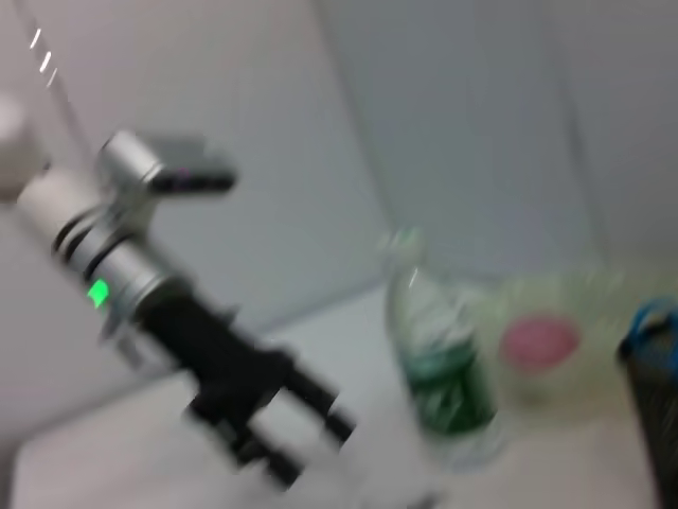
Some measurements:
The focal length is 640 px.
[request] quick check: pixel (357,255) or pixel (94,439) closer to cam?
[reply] pixel (94,439)
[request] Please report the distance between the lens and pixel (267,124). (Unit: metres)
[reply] 0.90
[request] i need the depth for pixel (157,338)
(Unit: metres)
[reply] 0.45
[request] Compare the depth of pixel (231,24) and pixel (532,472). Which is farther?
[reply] pixel (231,24)
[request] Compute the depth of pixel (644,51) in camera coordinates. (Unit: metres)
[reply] 0.53
